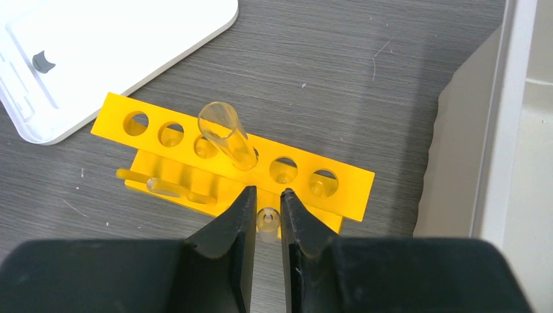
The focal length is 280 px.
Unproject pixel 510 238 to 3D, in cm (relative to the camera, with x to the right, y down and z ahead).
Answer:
(23.8, 7.9, 27.9)

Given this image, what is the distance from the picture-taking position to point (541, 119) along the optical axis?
0.302 m

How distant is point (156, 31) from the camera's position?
13.48 inches

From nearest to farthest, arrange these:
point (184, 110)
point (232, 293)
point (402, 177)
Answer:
point (232, 293) < point (402, 177) < point (184, 110)

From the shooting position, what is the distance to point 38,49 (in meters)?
0.347

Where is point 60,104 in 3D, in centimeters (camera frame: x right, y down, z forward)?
(-25.2, -6.6, 33.0)

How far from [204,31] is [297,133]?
16.5cm

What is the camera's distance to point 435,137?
29.0 centimetres

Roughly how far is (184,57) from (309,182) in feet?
0.757

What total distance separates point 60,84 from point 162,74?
4.85 inches

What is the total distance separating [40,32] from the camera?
35.2 centimetres

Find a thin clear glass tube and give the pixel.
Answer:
[267,218]

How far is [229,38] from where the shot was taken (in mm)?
343

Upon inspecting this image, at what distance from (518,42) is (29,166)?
1.520 ft

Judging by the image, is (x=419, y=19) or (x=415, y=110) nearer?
(x=415, y=110)

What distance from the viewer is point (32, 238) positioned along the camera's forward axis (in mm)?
305

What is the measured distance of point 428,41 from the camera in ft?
1.087
